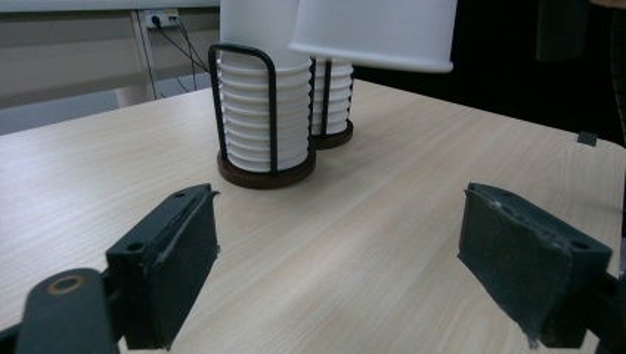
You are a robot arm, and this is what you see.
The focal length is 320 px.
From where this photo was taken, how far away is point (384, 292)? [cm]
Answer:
21.3 cm
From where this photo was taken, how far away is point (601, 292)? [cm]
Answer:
6.3 cm
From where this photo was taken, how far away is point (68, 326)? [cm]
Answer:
5.0 cm
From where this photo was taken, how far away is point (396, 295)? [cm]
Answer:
21.1 cm
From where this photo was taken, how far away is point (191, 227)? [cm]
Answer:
8.0 cm
